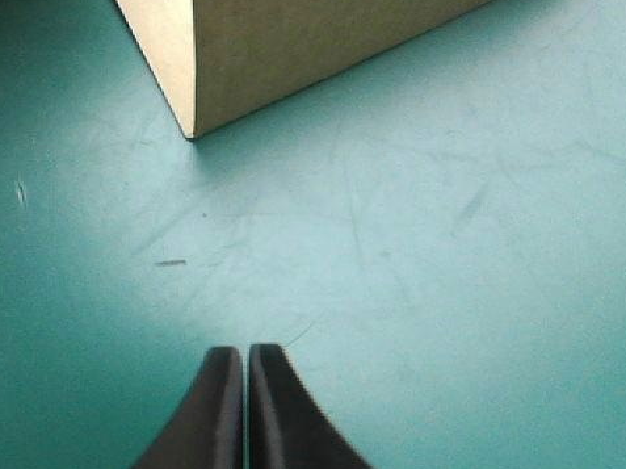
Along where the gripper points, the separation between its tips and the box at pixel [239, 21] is 0.058 m.
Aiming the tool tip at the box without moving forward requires 0.002 m to the left and 0.062 m up.
